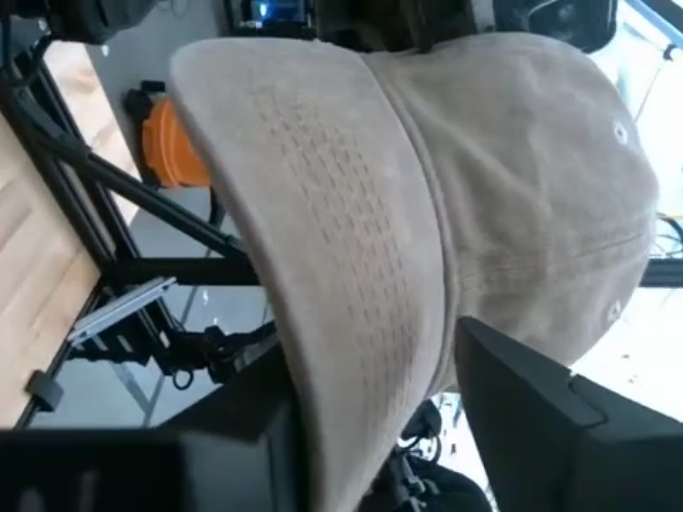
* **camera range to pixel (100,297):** 674 mm
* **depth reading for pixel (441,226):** 115 mm
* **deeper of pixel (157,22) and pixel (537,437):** Pixel (157,22)
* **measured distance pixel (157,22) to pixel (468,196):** 3238 mm
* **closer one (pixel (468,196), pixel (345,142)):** Pixel (345,142)
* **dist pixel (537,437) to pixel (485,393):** 19 mm
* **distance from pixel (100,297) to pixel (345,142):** 679 mm
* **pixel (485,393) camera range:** 87 mm
